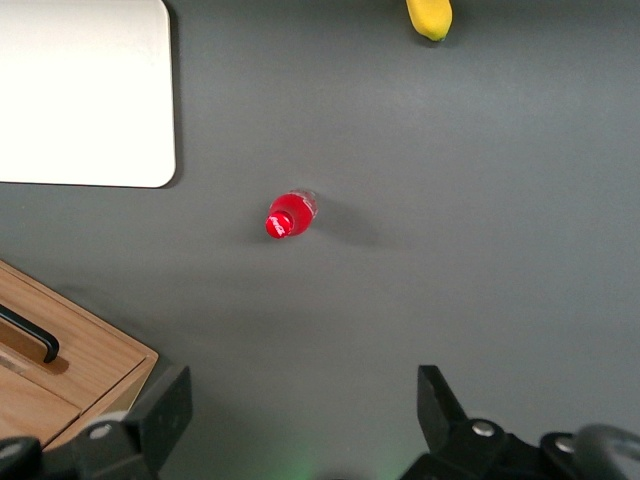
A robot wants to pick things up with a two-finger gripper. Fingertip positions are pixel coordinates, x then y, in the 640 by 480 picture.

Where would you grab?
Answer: [[279, 191], [290, 246]]

